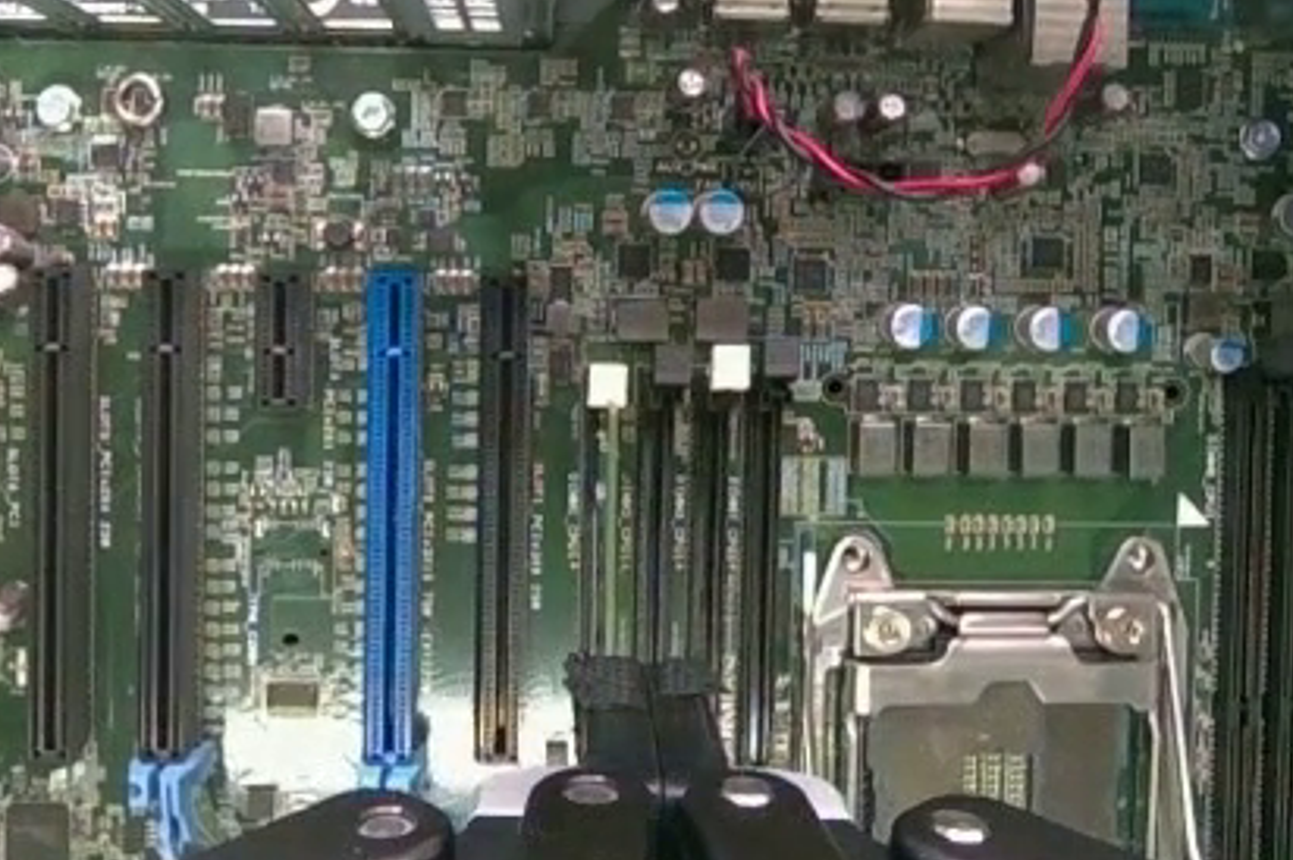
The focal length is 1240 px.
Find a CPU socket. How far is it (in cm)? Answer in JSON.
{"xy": [996, 648], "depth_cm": 23.1}
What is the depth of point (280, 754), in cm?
23.4
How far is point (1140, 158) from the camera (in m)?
0.238
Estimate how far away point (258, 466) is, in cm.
23.3
